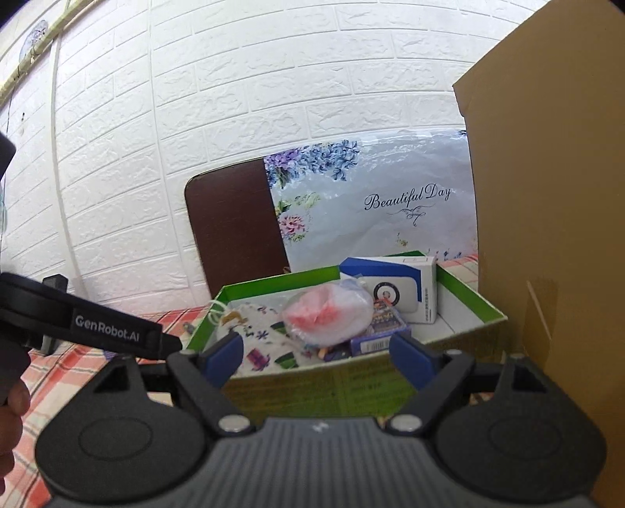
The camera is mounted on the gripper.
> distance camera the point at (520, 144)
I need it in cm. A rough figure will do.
16 cm
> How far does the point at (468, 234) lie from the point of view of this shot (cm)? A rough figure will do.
51 cm
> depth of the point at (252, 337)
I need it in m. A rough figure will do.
0.26 m
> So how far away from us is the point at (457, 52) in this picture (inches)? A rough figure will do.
17 in
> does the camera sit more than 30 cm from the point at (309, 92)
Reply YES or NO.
YES
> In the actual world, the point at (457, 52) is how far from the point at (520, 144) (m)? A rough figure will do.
0.48 m
